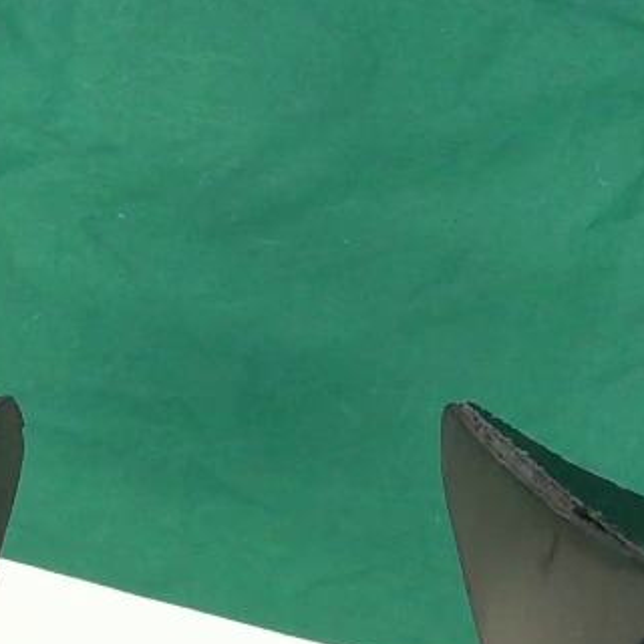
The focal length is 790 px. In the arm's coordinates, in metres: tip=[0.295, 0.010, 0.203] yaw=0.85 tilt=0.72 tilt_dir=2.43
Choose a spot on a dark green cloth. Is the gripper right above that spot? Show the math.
Dark green cloth: pixel (234, 149)
Spot straight below the gripper: (257, 293)
Offset right in the picture ≈ -0.010 m
Offset up in the picture ≈ 0.059 m
Picture right, in the arm's axes = (cos(yaw), sin(yaw)) = (cos(0.85), sin(0.85)) = (0.660, 0.751)
Picture up, in the arm's axes = (-sin(yaw), cos(yaw)) = (-0.751, 0.660)
Move = offset right × picture right + offset up × picture up = -0.010 × (0.660, 0.751) + 0.059 × (-0.751, 0.660) = (-0.051, 0.031) m
Target = tip + move = (0.295, 0.010) + (-0.051, 0.031) = (0.244, 0.041) m
Length of the move = √((-0.051)² + 0.031²) = 0.060 m
Lined up (within 0.02 m)? 0.060 ≥ 0.02, so no
